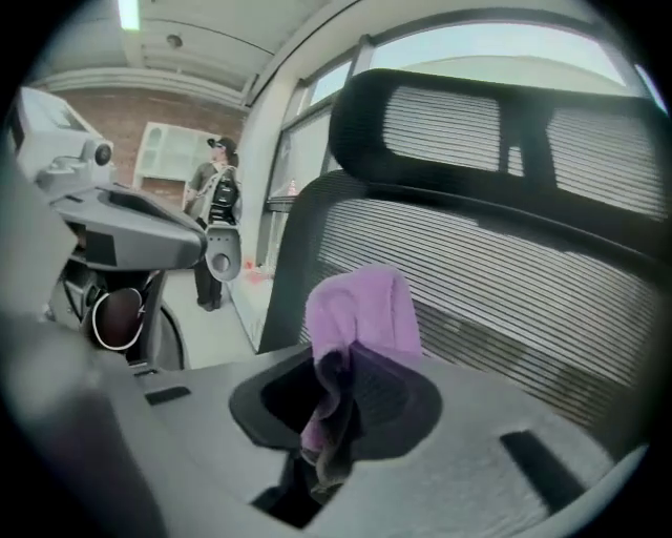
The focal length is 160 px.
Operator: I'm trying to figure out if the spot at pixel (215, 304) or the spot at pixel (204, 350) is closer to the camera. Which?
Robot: the spot at pixel (204, 350)
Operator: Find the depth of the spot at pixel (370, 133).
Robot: around 12.8 centimeters
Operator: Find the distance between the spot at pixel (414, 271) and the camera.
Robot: around 14.0 centimeters
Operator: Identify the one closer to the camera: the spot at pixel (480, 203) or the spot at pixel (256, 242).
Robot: the spot at pixel (480, 203)
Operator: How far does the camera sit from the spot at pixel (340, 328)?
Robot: around 9.8 centimeters
